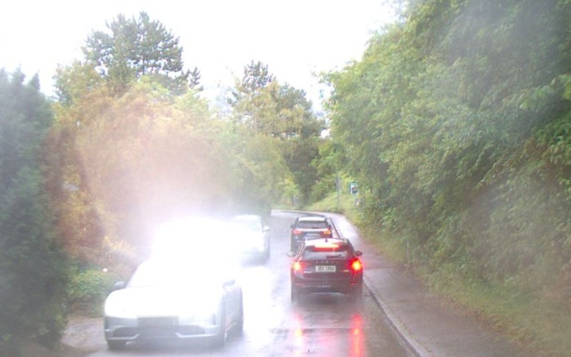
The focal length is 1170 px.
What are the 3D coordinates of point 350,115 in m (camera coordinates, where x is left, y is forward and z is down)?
(-1.70, 30.79, -1.57)

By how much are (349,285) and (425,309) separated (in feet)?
11.4

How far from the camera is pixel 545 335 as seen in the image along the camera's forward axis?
1631 centimetres

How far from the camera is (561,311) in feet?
54.7

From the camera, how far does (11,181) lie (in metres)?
13.8

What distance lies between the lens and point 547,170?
1576 cm

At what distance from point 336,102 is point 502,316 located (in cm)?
1205

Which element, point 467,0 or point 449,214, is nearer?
point 467,0

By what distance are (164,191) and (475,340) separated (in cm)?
2179

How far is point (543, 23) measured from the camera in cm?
1931

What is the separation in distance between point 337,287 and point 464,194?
3.69 metres

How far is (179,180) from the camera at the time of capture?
37478mm

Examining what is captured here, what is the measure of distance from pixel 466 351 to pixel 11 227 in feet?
22.2

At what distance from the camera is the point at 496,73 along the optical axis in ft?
64.1

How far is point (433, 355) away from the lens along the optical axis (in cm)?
1630

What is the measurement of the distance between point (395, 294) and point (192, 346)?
386 inches

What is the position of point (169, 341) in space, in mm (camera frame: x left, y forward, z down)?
(1844, 18545, 2479)

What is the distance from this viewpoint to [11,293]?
1294 centimetres

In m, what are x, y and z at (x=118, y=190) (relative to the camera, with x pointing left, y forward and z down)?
(5.62, 39.53, 0.41)
